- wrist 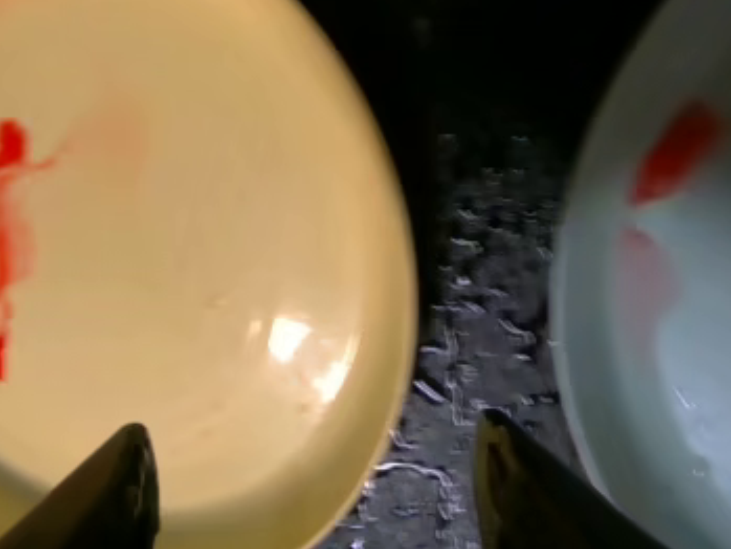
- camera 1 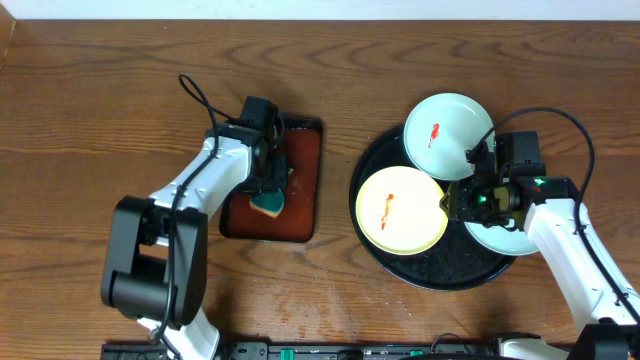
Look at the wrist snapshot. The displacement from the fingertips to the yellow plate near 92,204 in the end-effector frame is 5 cm left, 0 cm up and 9 cm forward.
